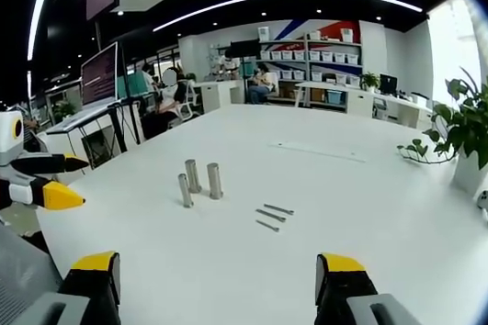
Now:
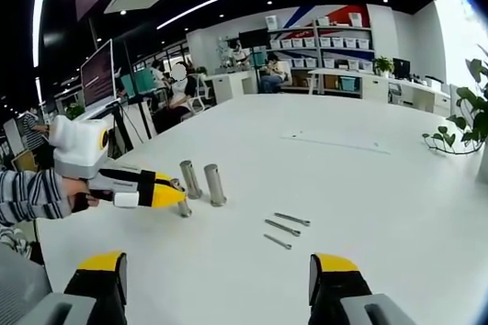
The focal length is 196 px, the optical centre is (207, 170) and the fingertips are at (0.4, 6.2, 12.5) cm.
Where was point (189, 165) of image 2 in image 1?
[193, 163]
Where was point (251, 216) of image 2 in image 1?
[245, 207]
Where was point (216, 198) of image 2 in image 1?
[215, 192]
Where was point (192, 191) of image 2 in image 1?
[193, 186]
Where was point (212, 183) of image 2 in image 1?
[212, 179]
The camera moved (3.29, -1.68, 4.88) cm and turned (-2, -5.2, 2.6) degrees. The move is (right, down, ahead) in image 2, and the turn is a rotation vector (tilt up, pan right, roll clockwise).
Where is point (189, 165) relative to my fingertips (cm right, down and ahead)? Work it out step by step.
Match in image 1: (193, 163)
Lens distortion: small
Without the rotation = (193, 163) rotated by (2, 5.2, -2.6) degrees = (210, 156)
Shift in x = 210 - 189 = 21 px
Pixels from centre = 210 - 207 = 3 px
Depth = (focal length × move right - pixels from centre × move ahead) / shift = (196 × 3.29 - 3 × 4.88) / 21 = (644.84 - 14.64) / 21 = 630.2 / 21 = 30.0 cm
Right of the camera = (x - centre x) × depth / focal length = (189 - 207) × 30.0 / 196 = -2.8 cm
Down from the camera = (y - centre y) × depth / focal length = (165 - 170) × 30.0 / 196 = -0.8 cm
Offset = (right, down, depth) - fingertips = (-2.8, -0.8, 30.0) - (0.4, 6.2, 12.5) = (-3.2, -7.0, 17.5) cm
If I closed now, would that point be between the fingertips? no
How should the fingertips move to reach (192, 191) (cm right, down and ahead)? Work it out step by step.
Match in image 1: (193, 186)
Lens distortion: small
Without the rotation = (193, 186) rotated by (2, 5.2, -2.6) degrees = (211, 179)
Shift in x = 211 - 192 = 19 px
Pixels from centre = 211 - 207 = 4 px
Depth = (focal length × move right - pixels from centre × move ahead) / shift = (196 × 3.29 - 4 × 4.88) / 19 = (644.84 - 19.52) / 19 = 625.32 / 19 = 32.9 cm
Right of the camera = (x - centre x) × depth / focal length = (192 - 207) × 32.9 / 196 = -2.5 cm
Down from the camera = (y - centre y) × depth / focal length = (191 - 170) × 32.9 / 196 = 3.5 cm
Offset = (right, down, depth) - fingertips = (-2.5, 3.5, 32.9) - (0.4, 6.2, 12.5) = (-2.9, -2.7, 20.4) cm
If I closed now, would that point be between the fingertips? no
